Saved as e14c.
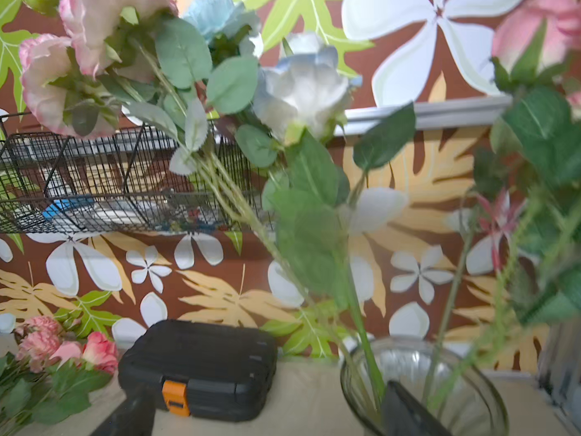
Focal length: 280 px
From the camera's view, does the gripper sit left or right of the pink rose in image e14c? right
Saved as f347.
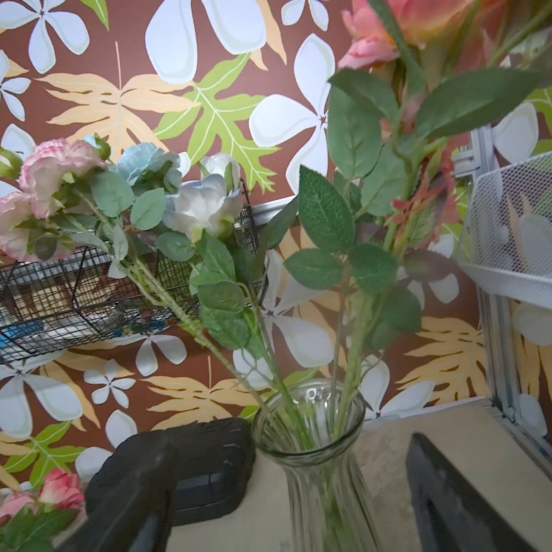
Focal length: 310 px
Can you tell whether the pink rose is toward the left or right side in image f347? left
